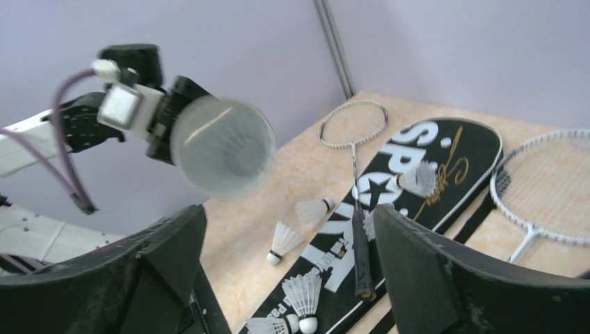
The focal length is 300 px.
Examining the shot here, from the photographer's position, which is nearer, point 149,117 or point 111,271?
point 111,271

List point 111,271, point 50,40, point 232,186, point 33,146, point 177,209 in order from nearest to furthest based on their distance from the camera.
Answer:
point 111,271 → point 232,186 → point 33,146 → point 50,40 → point 177,209

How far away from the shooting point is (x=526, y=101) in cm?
59.5

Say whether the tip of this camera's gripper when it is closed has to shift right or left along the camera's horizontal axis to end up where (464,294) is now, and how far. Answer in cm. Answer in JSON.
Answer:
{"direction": "right", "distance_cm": 4.4}

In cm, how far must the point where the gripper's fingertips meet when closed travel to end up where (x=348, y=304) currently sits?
36.7

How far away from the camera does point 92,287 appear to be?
6.5cm

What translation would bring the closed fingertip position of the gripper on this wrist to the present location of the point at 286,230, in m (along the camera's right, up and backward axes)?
(-0.012, -0.100, -0.444)

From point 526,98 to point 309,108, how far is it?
1.942ft

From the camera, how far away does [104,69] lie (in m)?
0.299

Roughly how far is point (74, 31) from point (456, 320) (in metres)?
0.830

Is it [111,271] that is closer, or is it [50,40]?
[111,271]

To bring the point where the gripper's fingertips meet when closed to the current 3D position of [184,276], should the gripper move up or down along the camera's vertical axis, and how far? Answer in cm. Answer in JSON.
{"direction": "down", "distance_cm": 2.2}

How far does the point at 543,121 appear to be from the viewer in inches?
23.27

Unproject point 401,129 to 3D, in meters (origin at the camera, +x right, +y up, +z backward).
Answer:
(0.269, 0.100, -0.764)

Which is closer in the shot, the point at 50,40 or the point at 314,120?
the point at 50,40

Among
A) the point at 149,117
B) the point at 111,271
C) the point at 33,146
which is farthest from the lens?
the point at 33,146

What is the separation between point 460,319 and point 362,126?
79.7cm

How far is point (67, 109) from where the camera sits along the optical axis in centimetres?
39.3

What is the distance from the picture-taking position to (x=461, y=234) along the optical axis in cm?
48.3

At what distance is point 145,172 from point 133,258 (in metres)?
0.813

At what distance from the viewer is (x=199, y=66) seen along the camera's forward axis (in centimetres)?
79.0

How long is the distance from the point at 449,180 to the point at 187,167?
1.673 ft

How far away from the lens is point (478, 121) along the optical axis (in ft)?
2.212

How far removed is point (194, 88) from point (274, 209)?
417 millimetres

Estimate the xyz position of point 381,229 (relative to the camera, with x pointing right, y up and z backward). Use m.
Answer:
(0.038, -0.027, -0.134)

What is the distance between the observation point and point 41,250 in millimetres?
466

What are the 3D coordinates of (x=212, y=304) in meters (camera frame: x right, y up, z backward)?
(-0.160, -0.261, -0.578)
